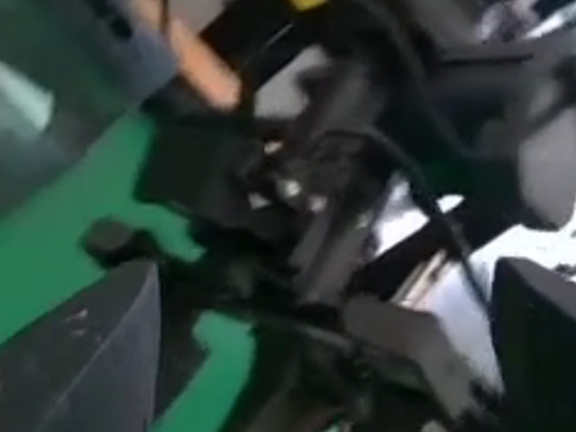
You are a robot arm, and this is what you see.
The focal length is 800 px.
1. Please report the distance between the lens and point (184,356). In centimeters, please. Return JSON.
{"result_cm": 36.1}
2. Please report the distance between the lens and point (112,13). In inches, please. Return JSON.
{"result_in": 22.7}
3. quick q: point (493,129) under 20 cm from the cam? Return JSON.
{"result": false}
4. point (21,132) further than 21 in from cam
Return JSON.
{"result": false}
